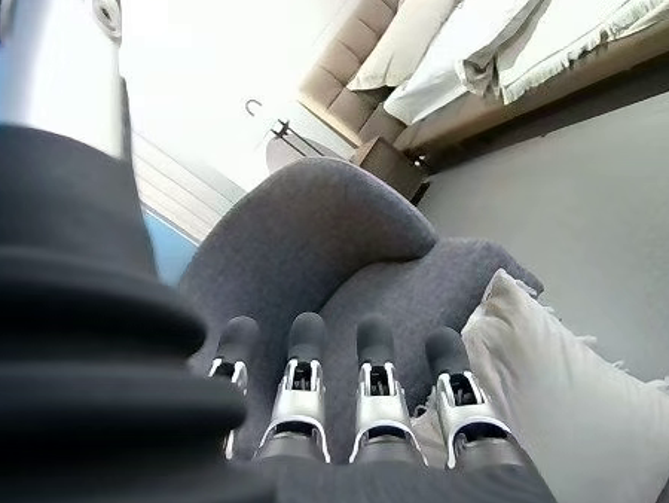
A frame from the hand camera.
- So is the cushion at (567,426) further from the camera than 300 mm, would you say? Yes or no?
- Yes
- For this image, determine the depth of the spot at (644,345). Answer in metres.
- 0.899 m
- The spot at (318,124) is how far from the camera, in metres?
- 2.616 m
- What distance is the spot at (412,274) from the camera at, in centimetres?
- 95.7 cm
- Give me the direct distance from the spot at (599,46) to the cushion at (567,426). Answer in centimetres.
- 111.6 cm
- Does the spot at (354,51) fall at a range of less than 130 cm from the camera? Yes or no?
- No
